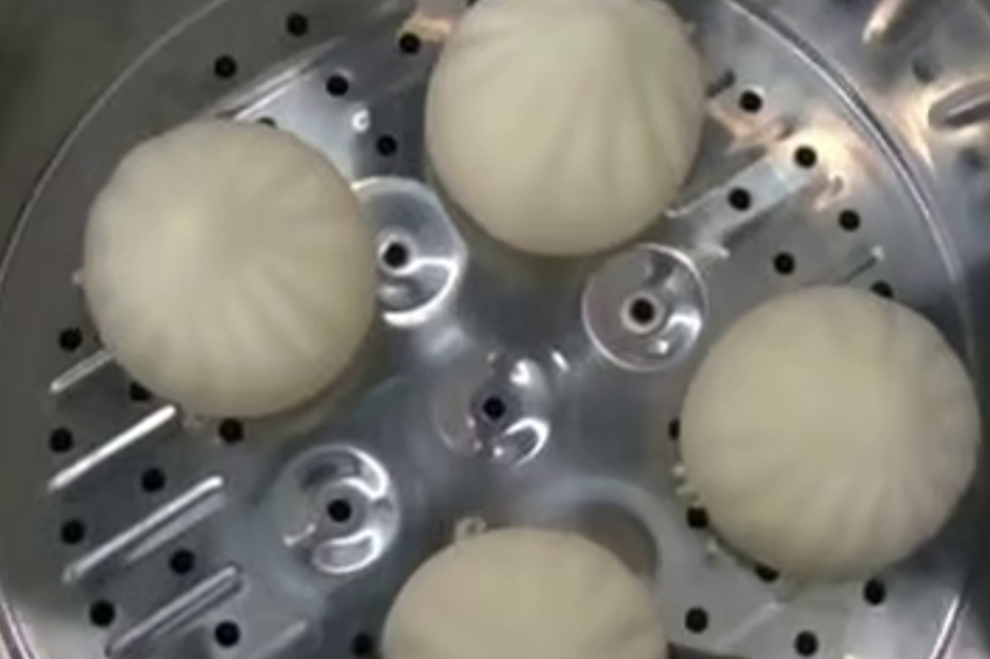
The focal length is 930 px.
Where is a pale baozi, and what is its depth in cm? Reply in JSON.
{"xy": [228, 276], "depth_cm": 21.0}
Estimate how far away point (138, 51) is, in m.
0.258
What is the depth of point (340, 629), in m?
0.248
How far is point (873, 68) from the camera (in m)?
0.241
